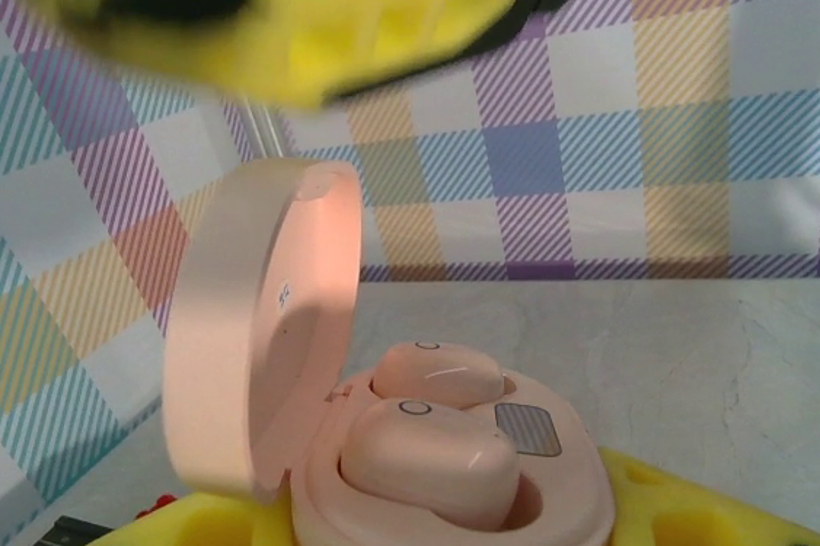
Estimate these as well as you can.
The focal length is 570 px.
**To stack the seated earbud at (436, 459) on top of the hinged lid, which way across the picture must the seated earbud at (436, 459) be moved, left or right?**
left

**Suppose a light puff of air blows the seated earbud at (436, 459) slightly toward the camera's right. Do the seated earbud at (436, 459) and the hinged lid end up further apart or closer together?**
further apart

